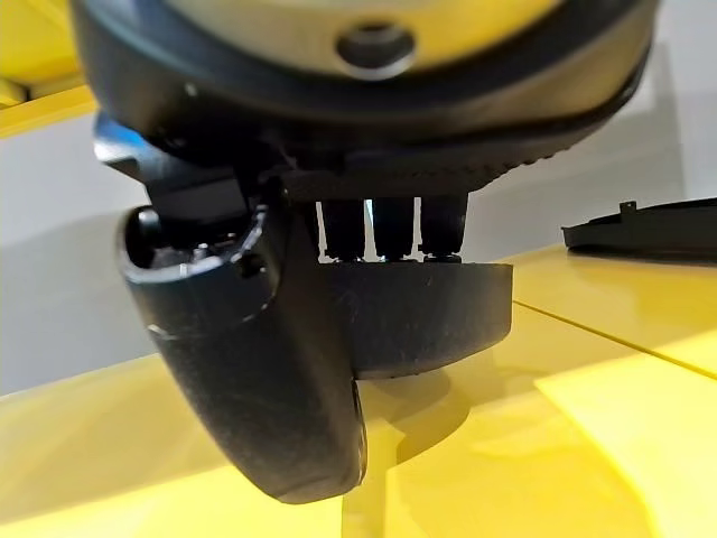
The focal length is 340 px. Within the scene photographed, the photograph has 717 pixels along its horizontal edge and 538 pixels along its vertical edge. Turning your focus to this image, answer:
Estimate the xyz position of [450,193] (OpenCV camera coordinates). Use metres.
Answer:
(0.022, -0.021, 0.081)

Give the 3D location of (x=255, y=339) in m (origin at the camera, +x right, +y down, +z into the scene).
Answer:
(-0.018, 0.010, 0.059)

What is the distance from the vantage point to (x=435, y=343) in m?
0.088

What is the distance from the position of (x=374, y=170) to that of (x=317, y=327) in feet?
0.105

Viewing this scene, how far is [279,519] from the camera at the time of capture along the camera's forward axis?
0.119 meters

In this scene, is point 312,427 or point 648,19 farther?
point 312,427

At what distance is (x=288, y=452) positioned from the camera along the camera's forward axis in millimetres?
69

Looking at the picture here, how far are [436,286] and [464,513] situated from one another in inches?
2.82

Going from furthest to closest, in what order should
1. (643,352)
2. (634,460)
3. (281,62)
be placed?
(643,352) > (634,460) > (281,62)

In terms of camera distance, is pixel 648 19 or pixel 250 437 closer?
pixel 648 19

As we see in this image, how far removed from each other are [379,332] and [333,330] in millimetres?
15

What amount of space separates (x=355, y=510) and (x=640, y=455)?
9.2 centimetres

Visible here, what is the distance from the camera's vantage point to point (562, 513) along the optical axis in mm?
94

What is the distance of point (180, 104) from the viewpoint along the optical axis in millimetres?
48

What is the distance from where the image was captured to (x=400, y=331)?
8.4 centimetres

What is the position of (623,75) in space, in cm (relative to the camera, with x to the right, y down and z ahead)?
(3.8, -2.9, 4.8)

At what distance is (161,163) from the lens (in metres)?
0.056

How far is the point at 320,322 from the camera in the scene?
0.067 m

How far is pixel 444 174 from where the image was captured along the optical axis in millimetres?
70

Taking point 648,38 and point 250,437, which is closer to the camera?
point 648,38

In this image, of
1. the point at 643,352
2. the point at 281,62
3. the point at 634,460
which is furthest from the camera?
the point at 643,352

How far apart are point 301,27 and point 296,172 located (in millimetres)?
23

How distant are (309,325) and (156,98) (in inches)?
1.69
